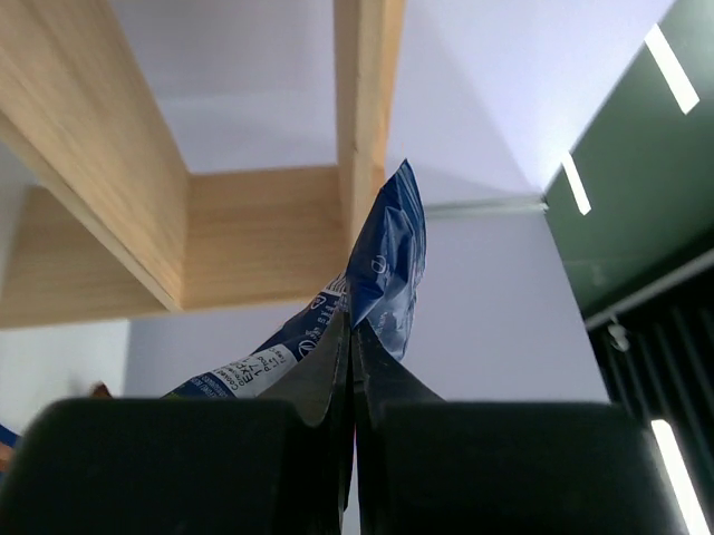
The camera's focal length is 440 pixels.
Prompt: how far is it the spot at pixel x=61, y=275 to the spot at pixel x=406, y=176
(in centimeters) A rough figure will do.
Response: 53 cm

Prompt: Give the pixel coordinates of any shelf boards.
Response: x=262, y=234

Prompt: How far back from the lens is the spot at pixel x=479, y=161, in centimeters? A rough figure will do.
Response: 89 cm

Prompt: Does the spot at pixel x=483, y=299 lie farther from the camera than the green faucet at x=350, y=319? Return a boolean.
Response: not in this picture

